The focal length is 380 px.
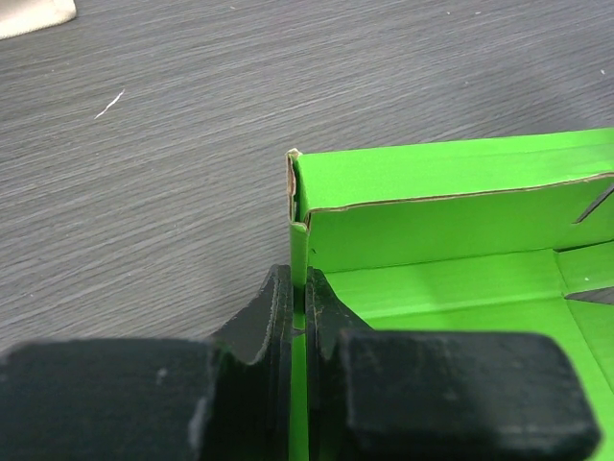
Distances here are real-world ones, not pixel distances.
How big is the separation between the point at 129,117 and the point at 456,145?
18.4 centimetres

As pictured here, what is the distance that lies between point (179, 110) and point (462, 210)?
169 mm

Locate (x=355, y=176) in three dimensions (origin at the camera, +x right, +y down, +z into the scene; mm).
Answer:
(13, -15, 102)

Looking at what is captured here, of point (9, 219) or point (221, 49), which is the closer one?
point (9, 219)

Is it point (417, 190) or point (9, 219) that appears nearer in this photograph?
point (417, 190)

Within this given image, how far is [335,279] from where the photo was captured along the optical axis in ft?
0.542

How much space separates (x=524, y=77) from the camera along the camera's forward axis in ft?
0.779

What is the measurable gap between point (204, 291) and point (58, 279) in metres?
0.067

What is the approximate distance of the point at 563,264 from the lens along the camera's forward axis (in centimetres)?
17.1

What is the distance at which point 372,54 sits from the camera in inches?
9.59

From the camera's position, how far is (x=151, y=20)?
25.4 centimetres

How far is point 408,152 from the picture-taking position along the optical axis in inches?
4.20

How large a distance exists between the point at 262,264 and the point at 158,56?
0.524 ft

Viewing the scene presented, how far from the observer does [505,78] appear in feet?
0.776

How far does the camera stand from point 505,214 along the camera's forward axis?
0.415 feet

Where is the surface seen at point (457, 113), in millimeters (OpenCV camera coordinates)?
(88, -70, 221)

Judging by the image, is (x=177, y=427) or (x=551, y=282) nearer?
(x=177, y=427)
